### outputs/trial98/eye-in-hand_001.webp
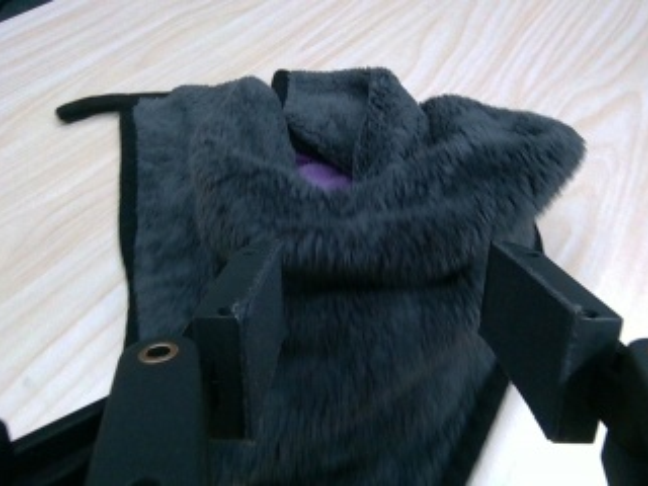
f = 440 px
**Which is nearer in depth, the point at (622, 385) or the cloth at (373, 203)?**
The point at (622, 385).

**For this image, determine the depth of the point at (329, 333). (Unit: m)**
0.141 m.

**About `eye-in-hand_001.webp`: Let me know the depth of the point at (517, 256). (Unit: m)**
0.089 m.

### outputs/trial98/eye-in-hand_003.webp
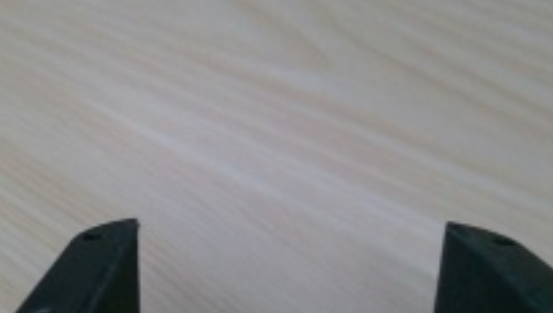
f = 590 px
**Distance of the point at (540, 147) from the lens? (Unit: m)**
0.162 m.

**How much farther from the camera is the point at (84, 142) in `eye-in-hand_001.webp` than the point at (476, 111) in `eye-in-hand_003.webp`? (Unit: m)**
0.070 m.

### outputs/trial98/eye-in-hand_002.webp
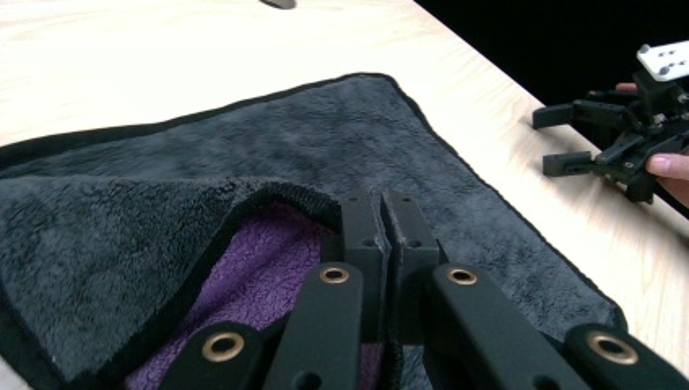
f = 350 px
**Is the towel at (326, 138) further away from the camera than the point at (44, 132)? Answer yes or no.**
Yes.

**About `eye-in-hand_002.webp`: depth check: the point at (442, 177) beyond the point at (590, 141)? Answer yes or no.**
No.

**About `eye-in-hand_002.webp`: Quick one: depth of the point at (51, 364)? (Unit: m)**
0.119 m.

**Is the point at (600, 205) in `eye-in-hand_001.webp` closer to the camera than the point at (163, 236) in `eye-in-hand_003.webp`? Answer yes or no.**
No.

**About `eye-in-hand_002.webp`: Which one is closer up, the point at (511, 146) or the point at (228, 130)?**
The point at (228, 130).

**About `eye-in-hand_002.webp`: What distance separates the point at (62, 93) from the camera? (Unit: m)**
0.206 m.

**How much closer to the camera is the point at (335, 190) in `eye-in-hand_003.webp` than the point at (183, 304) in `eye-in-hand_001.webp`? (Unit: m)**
0.023 m.

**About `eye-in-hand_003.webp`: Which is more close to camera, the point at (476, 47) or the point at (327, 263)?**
The point at (327, 263).

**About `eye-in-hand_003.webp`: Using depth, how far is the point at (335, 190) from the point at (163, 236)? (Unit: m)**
0.045 m.

